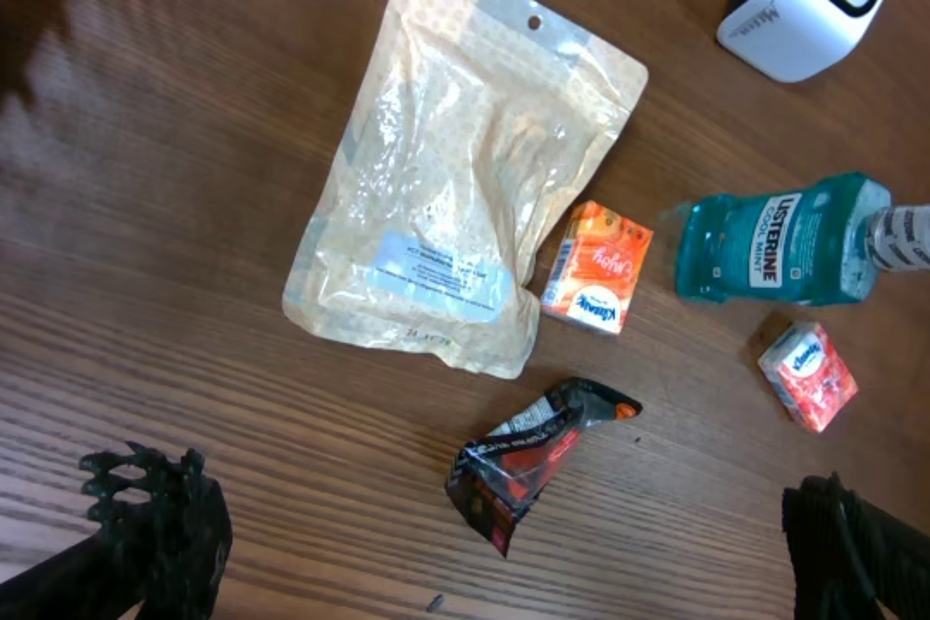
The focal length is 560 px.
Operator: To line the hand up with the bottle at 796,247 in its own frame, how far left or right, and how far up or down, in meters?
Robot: right 0.159 meters / down 0.033 meters
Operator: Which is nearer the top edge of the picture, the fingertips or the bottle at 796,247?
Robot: the bottle at 796,247
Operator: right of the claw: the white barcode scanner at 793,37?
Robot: yep
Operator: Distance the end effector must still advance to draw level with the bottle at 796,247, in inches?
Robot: 8.9 inches
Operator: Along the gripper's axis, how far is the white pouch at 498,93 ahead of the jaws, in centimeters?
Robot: 27.1 centimeters
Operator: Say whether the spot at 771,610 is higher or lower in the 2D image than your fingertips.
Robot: lower
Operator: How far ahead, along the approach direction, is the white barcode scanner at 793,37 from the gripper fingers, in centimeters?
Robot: 36.3 centimeters
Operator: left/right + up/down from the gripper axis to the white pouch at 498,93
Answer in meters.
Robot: left 0.008 meters / up 0.043 meters
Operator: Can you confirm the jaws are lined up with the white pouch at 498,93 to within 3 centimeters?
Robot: nope
